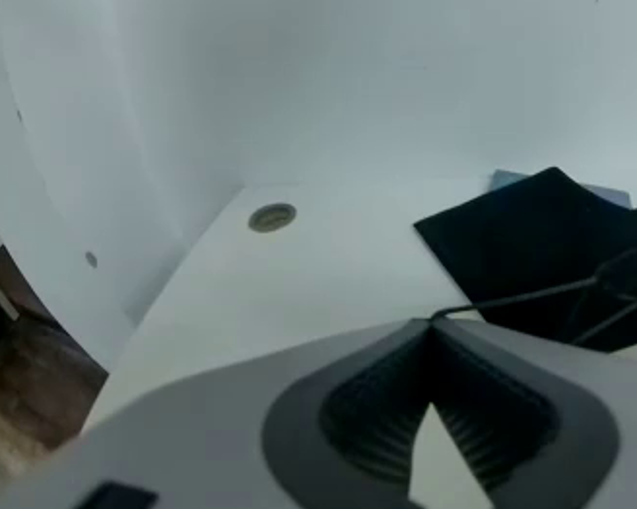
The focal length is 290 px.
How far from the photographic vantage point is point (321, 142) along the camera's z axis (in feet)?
1.36

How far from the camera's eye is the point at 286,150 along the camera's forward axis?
437 millimetres

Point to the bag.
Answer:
(577, 249)

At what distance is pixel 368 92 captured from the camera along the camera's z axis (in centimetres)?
34.4

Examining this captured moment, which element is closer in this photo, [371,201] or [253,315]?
[253,315]

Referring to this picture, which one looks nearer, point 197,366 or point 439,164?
point 197,366

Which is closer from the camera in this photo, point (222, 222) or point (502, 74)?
point (502, 74)

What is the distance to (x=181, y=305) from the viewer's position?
0.34m

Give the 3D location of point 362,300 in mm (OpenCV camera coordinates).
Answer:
(41, 45, 293)

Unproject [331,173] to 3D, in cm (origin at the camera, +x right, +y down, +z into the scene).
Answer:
(1.6, -12.2, 44.5)

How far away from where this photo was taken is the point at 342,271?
0.32 meters

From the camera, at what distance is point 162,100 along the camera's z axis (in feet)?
1.41

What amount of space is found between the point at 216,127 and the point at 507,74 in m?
0.43

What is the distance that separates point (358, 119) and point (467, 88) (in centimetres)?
15.6

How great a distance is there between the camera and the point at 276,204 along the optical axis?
0.45m

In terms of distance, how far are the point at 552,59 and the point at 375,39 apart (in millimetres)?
240

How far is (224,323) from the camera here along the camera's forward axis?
31.7 centimetres

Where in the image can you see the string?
[562,288]
